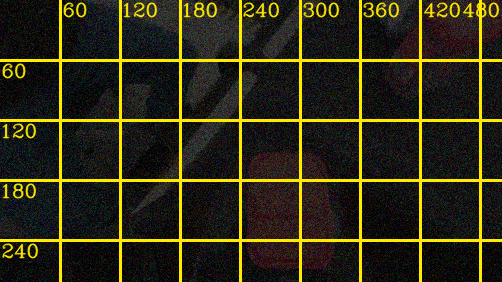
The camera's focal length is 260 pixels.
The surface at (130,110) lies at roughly 1007 mm from the camera.
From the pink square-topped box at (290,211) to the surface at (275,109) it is 144 mm.
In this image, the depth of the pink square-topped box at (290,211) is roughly 145 mm.
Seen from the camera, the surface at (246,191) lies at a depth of 235 mm.
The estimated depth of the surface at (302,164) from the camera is 155 mm.
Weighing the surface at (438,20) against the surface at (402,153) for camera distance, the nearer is the surface at (438,20).
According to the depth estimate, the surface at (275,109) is 269 mm from the camera.
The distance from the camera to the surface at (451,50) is 210 mm.
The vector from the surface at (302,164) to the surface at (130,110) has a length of 1002 mm.
